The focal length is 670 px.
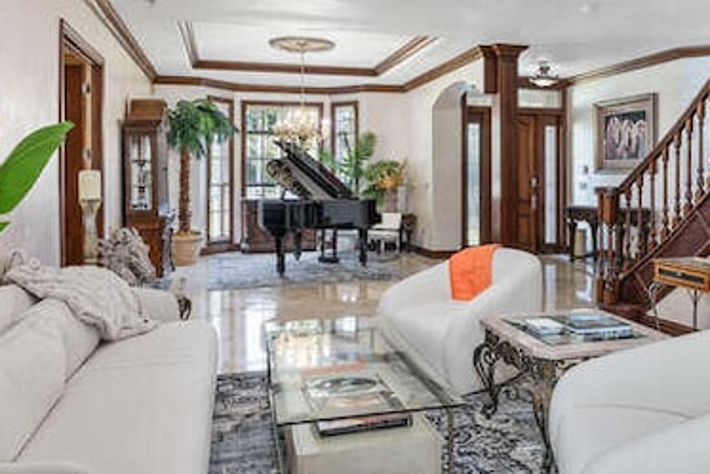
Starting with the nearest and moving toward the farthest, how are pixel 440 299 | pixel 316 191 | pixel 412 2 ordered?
1. pixel 440 299
2. pixel 412 2
3. pixel 316 191

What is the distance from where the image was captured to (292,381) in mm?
2845

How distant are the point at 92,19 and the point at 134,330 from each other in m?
3.02

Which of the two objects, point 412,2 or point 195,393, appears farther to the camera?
point 412,2

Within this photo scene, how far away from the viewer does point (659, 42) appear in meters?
6.85

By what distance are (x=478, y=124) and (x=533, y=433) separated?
699 centimetres

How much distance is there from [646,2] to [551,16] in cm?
78

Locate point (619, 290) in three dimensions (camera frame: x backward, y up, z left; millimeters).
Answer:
(-5325, -434, -2169)

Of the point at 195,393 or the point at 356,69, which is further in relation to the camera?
the point at 356,69

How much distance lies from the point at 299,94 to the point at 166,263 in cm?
399

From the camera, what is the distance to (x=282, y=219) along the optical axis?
8.26m

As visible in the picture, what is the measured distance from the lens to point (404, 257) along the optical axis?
9393mm

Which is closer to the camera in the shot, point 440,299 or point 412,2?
point 440,299

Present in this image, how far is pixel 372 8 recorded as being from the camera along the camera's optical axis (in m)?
5.36

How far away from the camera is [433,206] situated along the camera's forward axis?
30.4 ft

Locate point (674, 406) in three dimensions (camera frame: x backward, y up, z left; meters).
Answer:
(-2.21, -0.57, -1.08)

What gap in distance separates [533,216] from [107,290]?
7.43 m

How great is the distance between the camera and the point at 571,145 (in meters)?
9.46

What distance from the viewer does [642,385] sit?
2248 millimetres

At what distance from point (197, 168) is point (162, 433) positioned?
8283mm

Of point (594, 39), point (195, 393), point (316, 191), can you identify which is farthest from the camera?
point (316, 191)

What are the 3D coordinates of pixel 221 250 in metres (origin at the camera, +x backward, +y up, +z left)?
(-10.33, -0.18, 1.96)

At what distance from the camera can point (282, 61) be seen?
9.20 m
